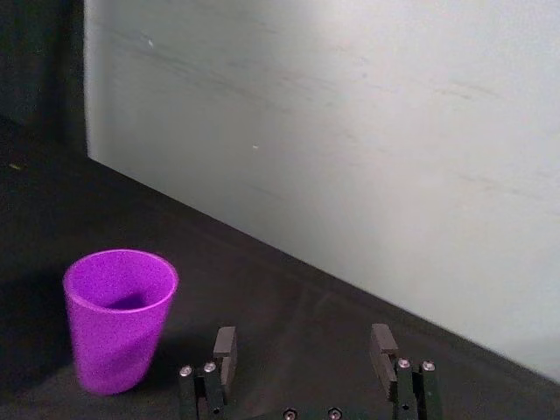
Point [147, 147] appears at a camera distance of 88.4 cm.
In the comparison between point [141, 315] and point [419, 250], the closer to the camera is point [141, 315].
Measured from the camera, point [533, 398] is 34.5 cm away.
The camera depth at point [241, 194] is 81.8 cm.
The Euclidean distance from point [419, 250] to point [141, 315] measures 61.5 cm.
The front-to-back separation from point [187, 311] back to point [393, 138] is 31.5 cm.
Point [533, 398] and point [393, 138] sit about 45.1 cm from each other.
